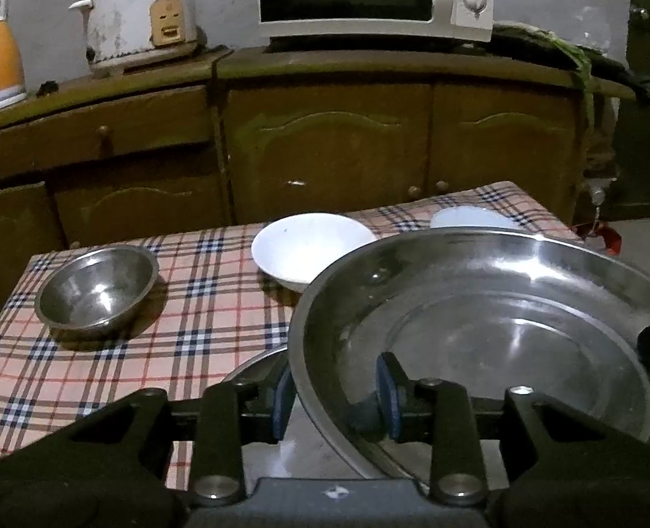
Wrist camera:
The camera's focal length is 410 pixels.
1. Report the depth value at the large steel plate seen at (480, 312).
213 millimeters
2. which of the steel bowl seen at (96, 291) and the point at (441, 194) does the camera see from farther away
the point at (441, 194)
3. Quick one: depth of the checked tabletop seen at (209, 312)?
475 millimeters
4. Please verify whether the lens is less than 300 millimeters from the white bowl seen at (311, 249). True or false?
false
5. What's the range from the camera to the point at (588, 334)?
191 millimeters
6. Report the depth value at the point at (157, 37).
720 millimeters
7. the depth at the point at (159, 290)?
514 millimeters
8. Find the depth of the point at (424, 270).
228 millimeters
